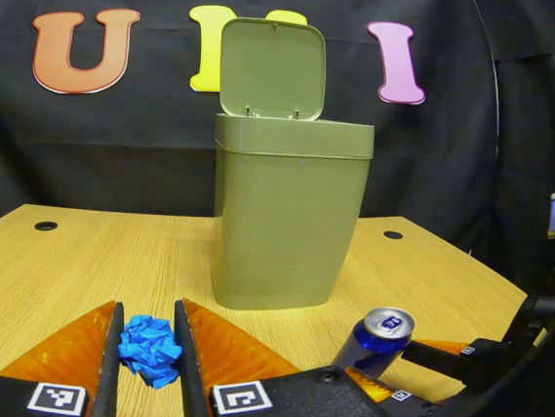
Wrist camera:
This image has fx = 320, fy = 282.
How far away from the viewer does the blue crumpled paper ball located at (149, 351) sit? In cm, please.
approximately 10.6 centimeters
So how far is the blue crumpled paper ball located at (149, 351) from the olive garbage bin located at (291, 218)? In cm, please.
approximately 27.2 centimeters
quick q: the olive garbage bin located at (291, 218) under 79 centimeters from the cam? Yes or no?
yes
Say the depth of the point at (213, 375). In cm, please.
approximately 8.8 centimeters
